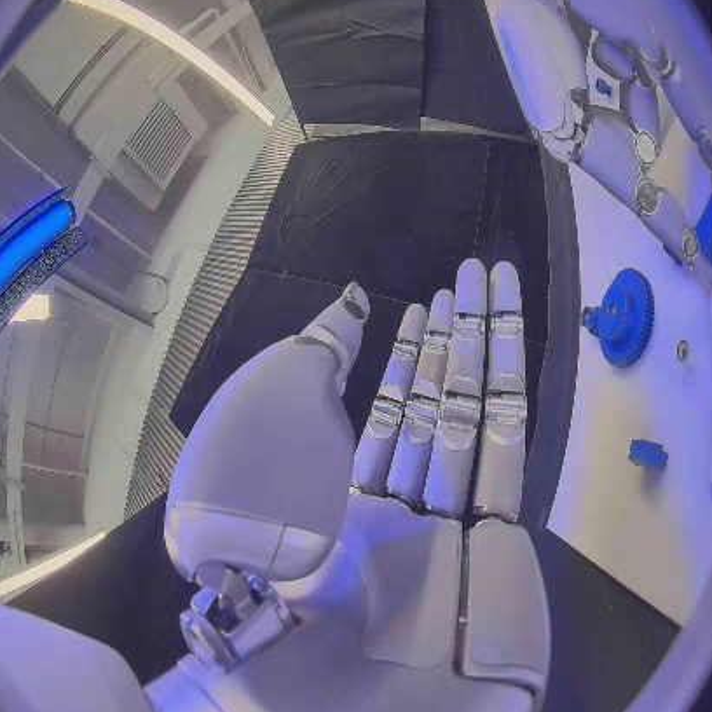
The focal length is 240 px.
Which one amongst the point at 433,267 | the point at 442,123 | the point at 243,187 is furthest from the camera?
the point at 243,187

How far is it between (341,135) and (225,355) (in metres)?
1.084

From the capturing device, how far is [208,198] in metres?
1.523

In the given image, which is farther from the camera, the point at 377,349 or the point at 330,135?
the point at 330,135

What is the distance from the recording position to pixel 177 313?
1337 mm

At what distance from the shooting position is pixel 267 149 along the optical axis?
139.3 cm

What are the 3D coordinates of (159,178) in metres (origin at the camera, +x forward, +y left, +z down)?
(1.505, 1.823, -1.359)

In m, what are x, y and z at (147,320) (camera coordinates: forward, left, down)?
(1.473, 1.718, -0.242)

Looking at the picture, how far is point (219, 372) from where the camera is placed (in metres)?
0.947

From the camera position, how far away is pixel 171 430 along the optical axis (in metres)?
1.082

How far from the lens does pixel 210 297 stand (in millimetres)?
1202

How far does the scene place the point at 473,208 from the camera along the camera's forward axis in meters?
0.723

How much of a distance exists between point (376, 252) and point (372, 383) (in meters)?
0.381

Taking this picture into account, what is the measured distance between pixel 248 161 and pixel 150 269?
4.137ft

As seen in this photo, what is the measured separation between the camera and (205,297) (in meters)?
1.222

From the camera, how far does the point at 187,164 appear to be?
1706 millimetres

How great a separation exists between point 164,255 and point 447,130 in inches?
87.52

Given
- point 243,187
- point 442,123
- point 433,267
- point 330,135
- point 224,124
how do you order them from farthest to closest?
point 224,124 > point 243,187 > point 330,135 > point 442,123 > point 433,267

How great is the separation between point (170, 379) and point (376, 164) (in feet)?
4.956

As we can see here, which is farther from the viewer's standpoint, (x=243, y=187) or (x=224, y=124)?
(x=224, y=124)

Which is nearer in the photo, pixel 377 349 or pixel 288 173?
pixel 377 349

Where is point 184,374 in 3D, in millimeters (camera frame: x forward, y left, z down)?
(1141, 993, 85)

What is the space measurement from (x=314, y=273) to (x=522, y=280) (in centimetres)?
73.4
